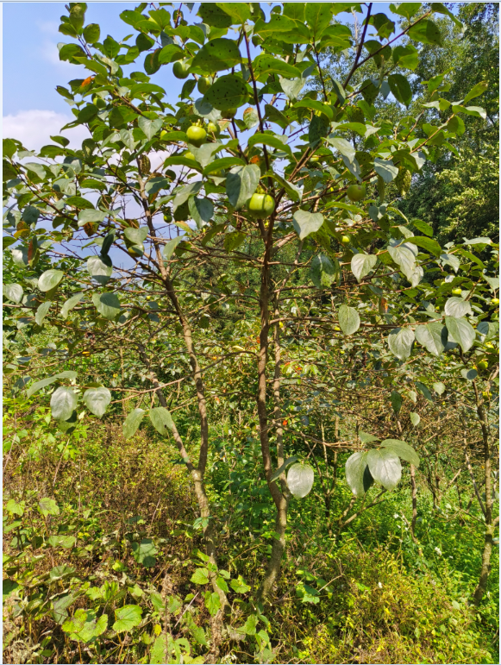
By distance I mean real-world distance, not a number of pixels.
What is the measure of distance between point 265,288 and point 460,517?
2776mm

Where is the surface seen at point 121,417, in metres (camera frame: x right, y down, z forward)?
(-1.42, 0.94, 4.06)

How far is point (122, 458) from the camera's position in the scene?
2.82 metres

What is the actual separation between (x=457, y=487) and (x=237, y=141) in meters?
3.72

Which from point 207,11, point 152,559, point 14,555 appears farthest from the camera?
point 14,555

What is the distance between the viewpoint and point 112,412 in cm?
448

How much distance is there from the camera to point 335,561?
2086 mm

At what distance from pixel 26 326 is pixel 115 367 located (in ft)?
9.85

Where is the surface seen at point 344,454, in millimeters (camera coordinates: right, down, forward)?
(858, 1118, 3373)

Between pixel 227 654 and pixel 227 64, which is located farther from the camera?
pixel 227 654

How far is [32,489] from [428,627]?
88.9 inches

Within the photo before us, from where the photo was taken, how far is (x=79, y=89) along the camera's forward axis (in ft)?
3.47

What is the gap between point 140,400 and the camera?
109 centimetres

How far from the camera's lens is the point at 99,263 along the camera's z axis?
87 centimetres

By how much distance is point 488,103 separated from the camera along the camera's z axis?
8016 millimetres

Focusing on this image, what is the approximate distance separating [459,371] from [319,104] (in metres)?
1.30

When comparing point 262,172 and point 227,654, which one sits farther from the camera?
point 227,654

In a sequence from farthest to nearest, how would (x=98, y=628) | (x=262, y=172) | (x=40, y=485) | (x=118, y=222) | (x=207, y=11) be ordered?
(x=40, y=485), (x=98, y=628), (x=118, y=222), (x=262, y=172), (x=207, y=11)

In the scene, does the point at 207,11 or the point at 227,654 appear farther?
the point at 227,654

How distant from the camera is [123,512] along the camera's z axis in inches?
81.2

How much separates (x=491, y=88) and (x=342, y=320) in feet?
34.8

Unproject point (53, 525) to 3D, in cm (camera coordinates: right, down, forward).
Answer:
(-111, 109, 209)

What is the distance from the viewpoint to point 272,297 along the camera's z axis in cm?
165
